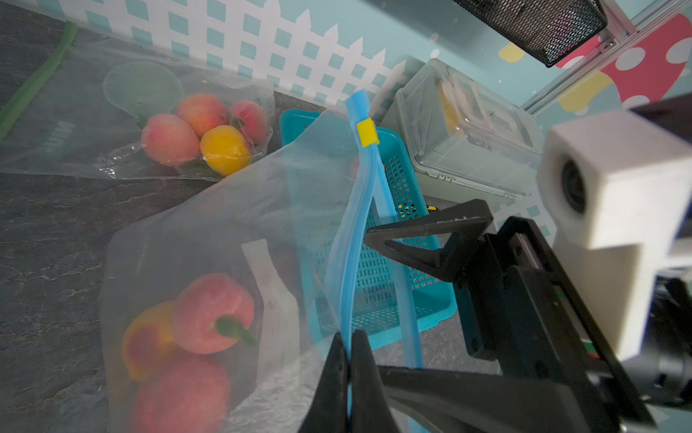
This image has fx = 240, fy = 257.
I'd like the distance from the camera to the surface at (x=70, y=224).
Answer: The surface at (x=70, y=224) lies at roughly 295 mm from the camera.
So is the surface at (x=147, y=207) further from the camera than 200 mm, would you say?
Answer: Yes.
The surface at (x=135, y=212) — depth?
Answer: The camera sees the surface at (x=135, y=212) at a depth of 331 mm.
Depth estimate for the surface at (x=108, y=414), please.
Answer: The distance between the lens and the surface at (x=108, y=414) is 250 mm.
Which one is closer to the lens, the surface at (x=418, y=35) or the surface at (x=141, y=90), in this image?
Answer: Of the surface at (x=418, y=35) and the surface at (x=141, y=90), the camera is closer to the surface at (x=141, y=90).
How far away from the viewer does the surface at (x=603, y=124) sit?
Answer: The picture puts the surface at (x=603, y=124) at a depth of 75 mm.
